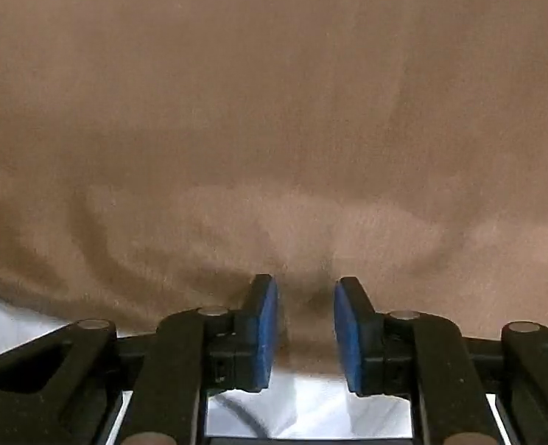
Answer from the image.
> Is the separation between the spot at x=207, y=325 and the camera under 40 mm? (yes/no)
no
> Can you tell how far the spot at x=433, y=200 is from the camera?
198 mm
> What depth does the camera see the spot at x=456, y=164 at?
202 mm
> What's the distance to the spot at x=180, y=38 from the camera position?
254 mm
